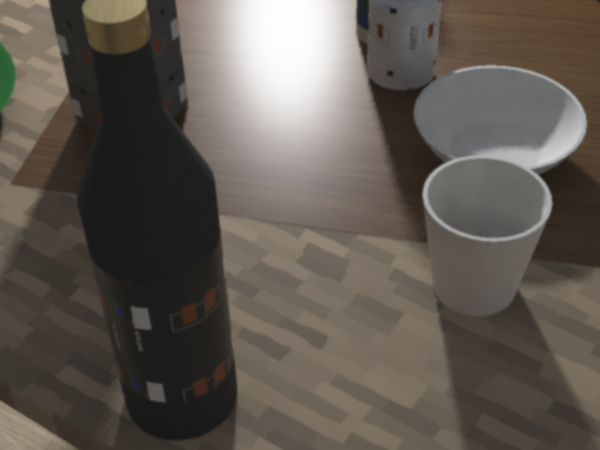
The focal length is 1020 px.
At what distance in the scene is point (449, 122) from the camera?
2.871 ft

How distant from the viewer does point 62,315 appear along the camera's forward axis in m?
0.74

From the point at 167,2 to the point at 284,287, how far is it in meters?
0.26

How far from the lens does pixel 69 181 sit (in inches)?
33.39

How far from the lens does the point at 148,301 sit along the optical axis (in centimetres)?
56.7

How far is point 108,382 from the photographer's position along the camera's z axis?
69.7 cm

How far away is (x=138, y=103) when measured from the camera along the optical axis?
0.50 metres

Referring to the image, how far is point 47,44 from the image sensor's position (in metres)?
0.99

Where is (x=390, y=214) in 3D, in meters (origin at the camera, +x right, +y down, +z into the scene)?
(0.071, -0.008, 0.810)

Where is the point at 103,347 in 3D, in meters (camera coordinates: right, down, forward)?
(-0.139, 0.087, 0.719)

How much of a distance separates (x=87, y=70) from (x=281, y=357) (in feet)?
1.00

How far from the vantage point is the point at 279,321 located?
733 millimetres

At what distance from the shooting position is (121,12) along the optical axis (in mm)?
475

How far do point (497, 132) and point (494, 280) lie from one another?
8.43 inches

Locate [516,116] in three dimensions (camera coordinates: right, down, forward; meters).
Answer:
(0.186, -0.093, 0.881)

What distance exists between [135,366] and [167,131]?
0.541 feet

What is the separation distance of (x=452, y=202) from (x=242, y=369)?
0.19 meters
